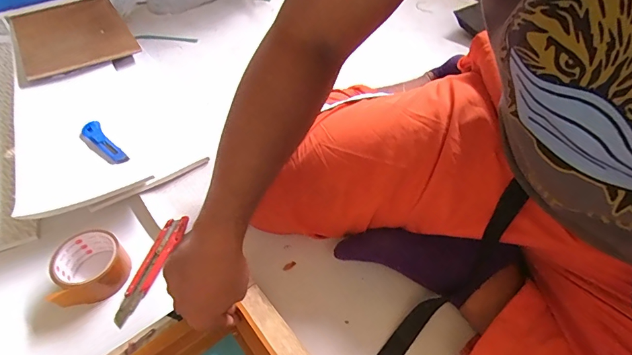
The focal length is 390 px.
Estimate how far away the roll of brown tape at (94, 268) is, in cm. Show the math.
Edges: (48, 268), (131, 268)
True size ~ 11.7 cm
Size in the image = 131 - 48 = 83 px
Depth = focal length * true size / size in the image = 390 * 11.7 / 83 = 55.0 cm
